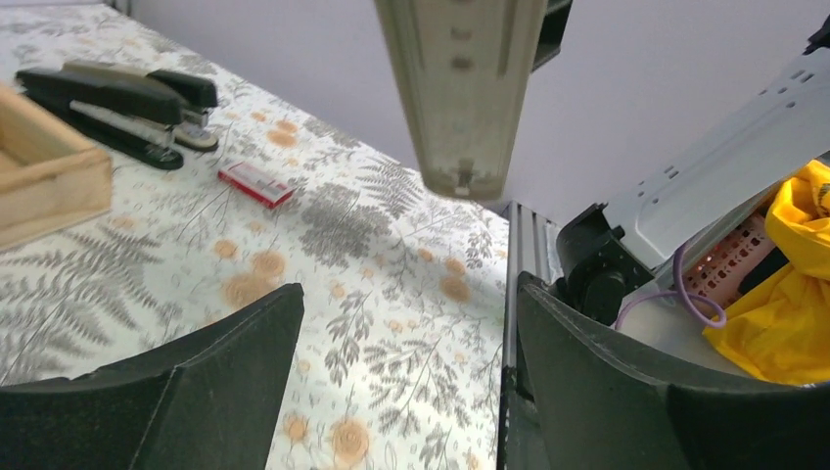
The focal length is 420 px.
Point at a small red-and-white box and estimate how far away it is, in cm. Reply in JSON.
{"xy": [243, 175], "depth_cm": 44.5}
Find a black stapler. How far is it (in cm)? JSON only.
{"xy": [139, 110], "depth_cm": 39.2}
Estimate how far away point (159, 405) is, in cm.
6.6
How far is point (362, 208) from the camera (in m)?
0.518
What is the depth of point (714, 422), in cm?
5.3
